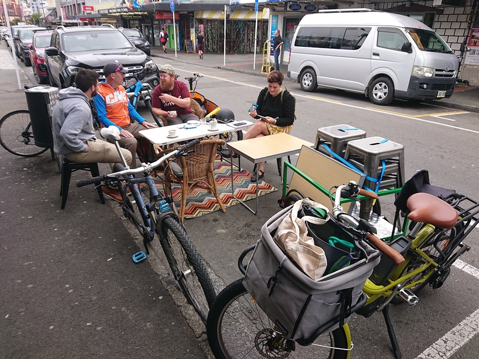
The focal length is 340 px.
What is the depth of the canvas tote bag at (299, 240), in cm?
160.6
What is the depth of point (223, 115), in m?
5.41
